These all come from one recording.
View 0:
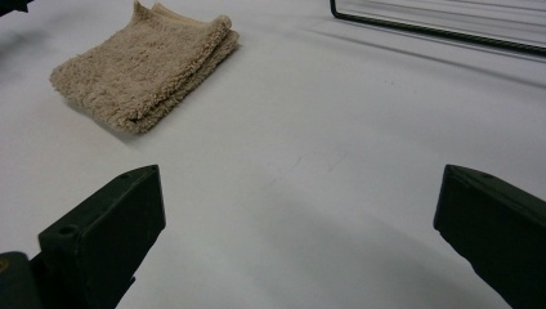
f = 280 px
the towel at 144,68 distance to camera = 0.229 m
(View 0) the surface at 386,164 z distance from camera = 0.145 m
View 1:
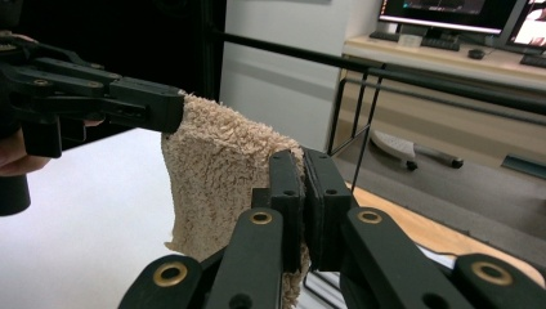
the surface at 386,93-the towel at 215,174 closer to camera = The towel at 215,174
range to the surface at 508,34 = 1.325 m
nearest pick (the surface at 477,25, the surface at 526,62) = The surface at 526,62
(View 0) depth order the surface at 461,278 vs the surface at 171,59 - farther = The surface at 171,59
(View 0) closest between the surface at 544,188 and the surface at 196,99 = The surface at 544,188
